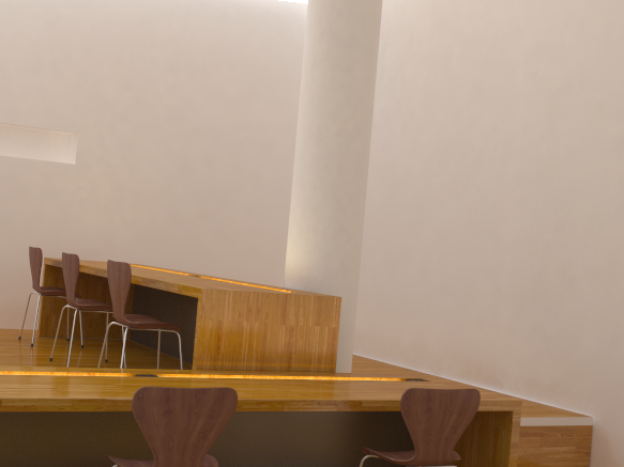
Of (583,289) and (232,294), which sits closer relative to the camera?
(232,294)

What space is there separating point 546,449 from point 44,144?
15.5 ft

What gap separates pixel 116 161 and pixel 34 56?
1076 millimetres

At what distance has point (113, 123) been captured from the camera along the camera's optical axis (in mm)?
7922

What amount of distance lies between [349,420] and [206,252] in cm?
385

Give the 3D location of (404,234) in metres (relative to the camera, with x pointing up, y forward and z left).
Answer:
(-0.01, 7.47, -0.72)

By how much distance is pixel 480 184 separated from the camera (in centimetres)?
671

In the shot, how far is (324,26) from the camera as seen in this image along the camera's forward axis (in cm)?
530

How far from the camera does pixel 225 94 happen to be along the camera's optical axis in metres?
8.41

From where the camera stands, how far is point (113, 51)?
26.0ft

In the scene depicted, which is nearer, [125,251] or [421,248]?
[421,248]

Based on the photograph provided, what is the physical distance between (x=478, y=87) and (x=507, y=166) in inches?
27.2

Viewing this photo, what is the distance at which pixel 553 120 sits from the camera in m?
6.13

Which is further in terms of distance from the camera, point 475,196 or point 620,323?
point 475,196

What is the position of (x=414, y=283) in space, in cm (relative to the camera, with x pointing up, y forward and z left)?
(-38, 729, -78)

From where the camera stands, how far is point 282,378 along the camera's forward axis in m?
4.44

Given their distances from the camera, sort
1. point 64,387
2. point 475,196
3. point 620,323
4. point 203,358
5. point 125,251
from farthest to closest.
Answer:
point 125,251 → point 475,196 → point 620,323 → point 203,358 → point 64,387

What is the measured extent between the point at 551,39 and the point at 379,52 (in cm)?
207

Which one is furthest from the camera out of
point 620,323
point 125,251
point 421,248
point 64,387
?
point 125,251

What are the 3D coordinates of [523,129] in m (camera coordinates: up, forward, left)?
(0.69, 6.37, -1.40)

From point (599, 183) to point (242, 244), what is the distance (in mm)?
3656

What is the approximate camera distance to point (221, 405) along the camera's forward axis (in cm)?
332

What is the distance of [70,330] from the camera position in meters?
7.26
